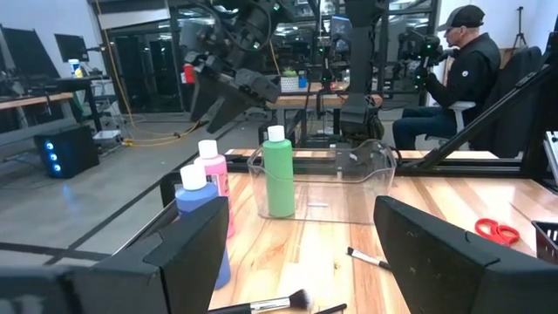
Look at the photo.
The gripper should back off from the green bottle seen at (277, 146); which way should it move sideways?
Right.

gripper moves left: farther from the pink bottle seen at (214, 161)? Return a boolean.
False

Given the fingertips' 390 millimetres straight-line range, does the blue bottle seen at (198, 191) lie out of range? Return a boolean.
False

